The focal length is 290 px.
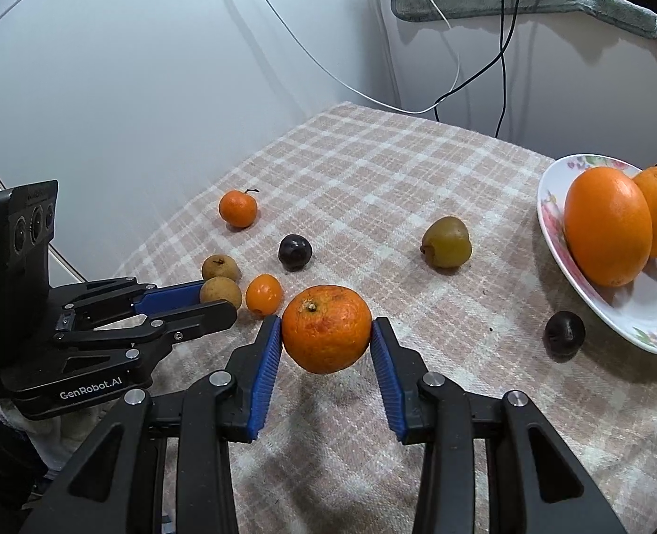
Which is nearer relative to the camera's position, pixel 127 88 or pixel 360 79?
pixel 127 88

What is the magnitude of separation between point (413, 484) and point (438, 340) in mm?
81

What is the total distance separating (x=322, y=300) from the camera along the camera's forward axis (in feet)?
0.366

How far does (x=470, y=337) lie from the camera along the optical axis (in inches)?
5.78

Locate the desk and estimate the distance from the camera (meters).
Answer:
(368, 165), 0.273 meters

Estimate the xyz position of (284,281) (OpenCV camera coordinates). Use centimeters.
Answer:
(-3.2, 1.0, 20.9)

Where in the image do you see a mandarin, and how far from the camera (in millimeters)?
(327,328), 106 millimeters

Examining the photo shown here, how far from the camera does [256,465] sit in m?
0.129

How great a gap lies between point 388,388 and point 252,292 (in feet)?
0.407

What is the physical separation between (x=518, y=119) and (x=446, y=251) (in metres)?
0.354

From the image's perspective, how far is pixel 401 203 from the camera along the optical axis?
0.750 feet

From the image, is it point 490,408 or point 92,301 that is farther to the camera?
point 92,301

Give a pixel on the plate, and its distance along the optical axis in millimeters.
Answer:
(552,203), 150 millimeters

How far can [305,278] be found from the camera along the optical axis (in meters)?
0.206

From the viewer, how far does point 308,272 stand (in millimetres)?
209

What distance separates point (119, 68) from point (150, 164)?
0.431 ft

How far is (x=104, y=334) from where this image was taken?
0.361 ft

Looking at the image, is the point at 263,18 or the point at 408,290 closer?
the point at 408,290

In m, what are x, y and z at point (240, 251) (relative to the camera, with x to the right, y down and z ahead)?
(-0.076, -0.013, 0.242)

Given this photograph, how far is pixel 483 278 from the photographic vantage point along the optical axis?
0.166m
